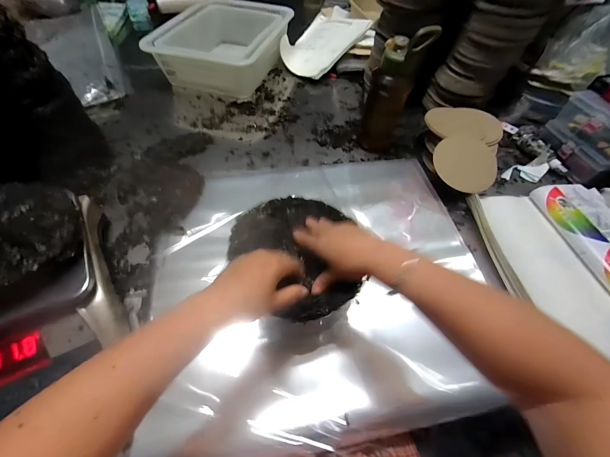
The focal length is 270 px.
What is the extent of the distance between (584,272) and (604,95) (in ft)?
1.27

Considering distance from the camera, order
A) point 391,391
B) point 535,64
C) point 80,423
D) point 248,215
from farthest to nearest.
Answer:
point 535,64 → point 391,391 → point 248,215 → point 80,423

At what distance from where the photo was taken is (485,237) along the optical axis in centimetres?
54.2

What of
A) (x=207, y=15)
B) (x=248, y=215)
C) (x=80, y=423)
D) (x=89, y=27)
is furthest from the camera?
(x=89, y=27)

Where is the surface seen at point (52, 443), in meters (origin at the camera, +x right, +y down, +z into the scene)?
(-0.161, 0.137, 0.173)

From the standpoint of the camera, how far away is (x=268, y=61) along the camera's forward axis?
2.821 ft

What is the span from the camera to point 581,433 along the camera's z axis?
7.35 inches

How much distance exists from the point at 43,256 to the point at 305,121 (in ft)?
2.00

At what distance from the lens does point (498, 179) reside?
665 mm

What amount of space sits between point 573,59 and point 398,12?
1.339 ft

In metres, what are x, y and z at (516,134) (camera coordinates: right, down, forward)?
(0.563, -0.250, 0.725)

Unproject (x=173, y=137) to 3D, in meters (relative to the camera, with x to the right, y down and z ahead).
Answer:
(-0.344, -0.238, 0.709)

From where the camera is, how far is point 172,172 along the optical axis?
622 mm

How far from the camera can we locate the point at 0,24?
1.478ft

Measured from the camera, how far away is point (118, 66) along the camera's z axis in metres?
0.89

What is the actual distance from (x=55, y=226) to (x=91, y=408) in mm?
326

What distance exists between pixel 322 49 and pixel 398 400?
1051 mm

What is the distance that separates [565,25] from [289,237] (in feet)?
2.65

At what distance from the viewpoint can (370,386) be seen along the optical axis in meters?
0.59

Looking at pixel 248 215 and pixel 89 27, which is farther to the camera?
pixel 89 27

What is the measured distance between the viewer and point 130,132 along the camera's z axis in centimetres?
72.8

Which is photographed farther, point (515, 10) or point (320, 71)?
point (320, 71)

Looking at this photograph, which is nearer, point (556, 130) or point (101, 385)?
point (101, 385)
